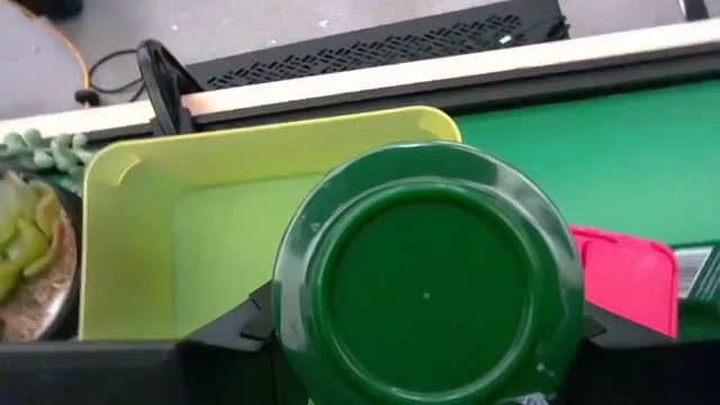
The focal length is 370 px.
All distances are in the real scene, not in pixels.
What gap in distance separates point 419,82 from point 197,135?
137mm

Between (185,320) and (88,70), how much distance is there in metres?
1.354

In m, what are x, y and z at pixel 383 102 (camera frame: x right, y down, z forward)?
(0.013, -0.067, 0.238)

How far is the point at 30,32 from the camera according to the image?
1.238 m

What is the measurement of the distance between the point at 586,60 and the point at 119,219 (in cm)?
29.6

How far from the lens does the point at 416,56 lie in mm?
544

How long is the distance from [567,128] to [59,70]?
1.567m

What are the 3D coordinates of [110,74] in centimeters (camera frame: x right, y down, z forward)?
(-83.3, -43.2, 118.9)

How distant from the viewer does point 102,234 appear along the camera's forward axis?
17.9 centimetres

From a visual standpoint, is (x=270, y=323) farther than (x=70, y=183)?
No

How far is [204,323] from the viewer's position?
220 millimetres

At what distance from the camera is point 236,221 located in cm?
23.4

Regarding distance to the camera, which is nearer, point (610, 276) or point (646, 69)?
point (610, 276)

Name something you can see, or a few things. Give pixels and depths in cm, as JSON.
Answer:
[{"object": "round green lid", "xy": [428, 225], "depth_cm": 5.6}, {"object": "green jar", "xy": [428, 280], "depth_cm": 5.5}]

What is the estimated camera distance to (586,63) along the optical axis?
234 mm

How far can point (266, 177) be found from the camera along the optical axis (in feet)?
0.771

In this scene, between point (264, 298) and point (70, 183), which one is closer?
point (264, 298)

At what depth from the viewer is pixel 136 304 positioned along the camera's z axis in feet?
0.633
